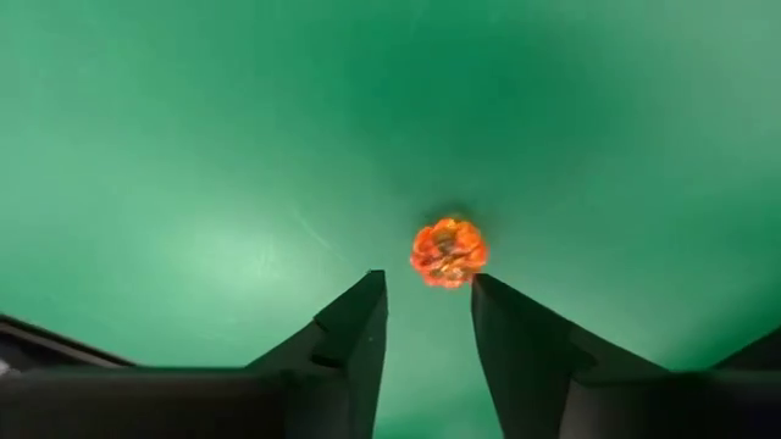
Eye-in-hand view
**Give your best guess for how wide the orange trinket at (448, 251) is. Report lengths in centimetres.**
2.1 cm

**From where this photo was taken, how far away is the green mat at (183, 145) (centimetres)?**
11.2 cm

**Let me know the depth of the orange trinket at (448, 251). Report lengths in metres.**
0.107 m

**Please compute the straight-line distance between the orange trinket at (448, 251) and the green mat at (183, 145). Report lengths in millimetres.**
81 mm

